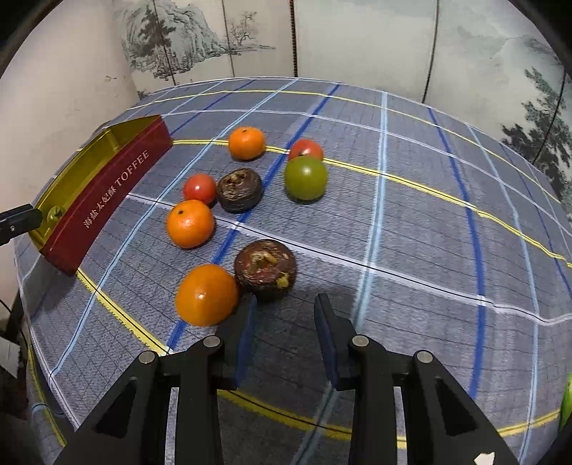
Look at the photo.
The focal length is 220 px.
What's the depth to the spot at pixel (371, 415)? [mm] 42 mm.
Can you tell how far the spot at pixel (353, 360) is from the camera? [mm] 70 mm.
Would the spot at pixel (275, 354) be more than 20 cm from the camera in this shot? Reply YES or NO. NO.
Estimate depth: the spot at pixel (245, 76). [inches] 33.8 in.
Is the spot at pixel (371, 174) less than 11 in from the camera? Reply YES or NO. YES.
